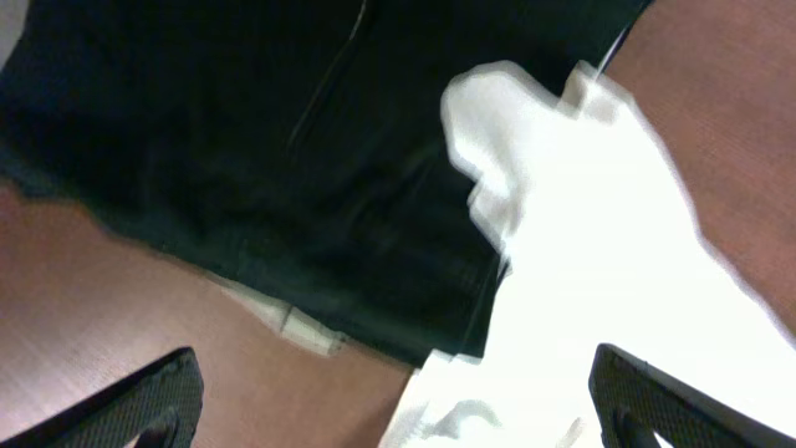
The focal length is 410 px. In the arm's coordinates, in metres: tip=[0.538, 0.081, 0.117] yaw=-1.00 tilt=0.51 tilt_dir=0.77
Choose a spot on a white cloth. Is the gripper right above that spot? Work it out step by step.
White cloth: pixel (620, 280)
Spot straight below the gripper: (416, 312)
Error right in the image ≈ 0.100 m
Error up in the image ≈ 0.012 m
Image right, in the arm's axes = (cos(yaw), sin(yaw)) = (cos(-1.00), sin(-1.00)) = (0.540, -0.841)
Image up, in the arm's axes = (-sin(yaw), cos(yaw)) = (0.841, 0.540)
Move = error right * image right + error up * image up = 0.100 * (0.540, -0.841) + 0.012 * (0.841, 0.540) = (0.064, -0.078) m
New position = tip + move = (0.538, 0.081) + (0.064, -0.078) = (0.602, 0.003) m
Length of the move = sqrt(0.064^2 + (-0.078)^2) = 0.101 m
Lined up (within 0.02 m)? 0.101 >= 0.02, so no
